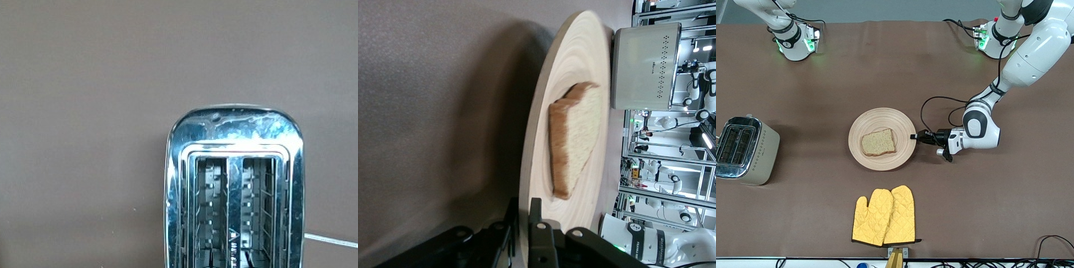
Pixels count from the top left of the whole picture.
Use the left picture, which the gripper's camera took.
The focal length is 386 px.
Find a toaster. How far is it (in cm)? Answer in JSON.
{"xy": [234, 215], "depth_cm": 41.4}
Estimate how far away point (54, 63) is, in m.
0.589
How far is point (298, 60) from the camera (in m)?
0.569
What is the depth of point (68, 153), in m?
0.600
